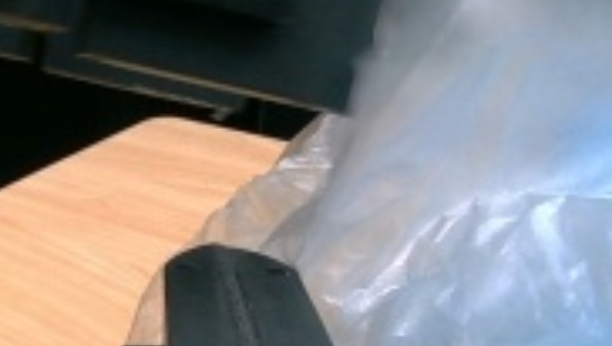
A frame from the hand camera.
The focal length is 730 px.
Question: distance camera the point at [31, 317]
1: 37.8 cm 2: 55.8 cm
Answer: 1

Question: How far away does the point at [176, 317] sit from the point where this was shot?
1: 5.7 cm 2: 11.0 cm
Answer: 2

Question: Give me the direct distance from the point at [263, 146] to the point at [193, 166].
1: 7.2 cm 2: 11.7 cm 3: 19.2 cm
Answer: 1

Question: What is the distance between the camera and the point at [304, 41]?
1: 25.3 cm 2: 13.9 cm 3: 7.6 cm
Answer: 3

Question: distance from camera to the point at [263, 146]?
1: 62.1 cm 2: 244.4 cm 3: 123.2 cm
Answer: 1

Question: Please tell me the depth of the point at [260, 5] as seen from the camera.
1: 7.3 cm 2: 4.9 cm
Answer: 1

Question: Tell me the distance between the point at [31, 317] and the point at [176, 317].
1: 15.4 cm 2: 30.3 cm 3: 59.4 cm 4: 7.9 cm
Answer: 2

